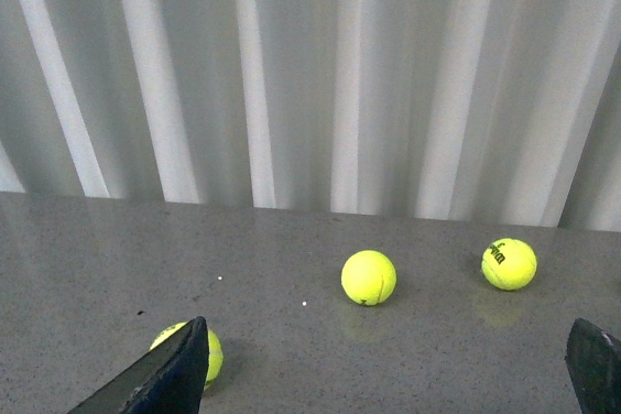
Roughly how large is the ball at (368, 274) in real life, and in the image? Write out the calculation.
True span ≈ 6.7 cm
Opposite edges: (368, 250), (368, 305)
Apparent span = 305 - 250 = 55 px
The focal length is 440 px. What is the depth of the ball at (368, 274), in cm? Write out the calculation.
Depth = focal length * true span / apparent span = 440 * 6.7 / 55 = 53.6 cm
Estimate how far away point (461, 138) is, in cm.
67.7
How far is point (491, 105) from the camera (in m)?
0.67
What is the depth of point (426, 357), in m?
0.48
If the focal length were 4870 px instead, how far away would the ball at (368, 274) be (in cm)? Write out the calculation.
Depth = focal length * true span / apparent span = 4870 * 6.7 / 55 = 593.3 cm
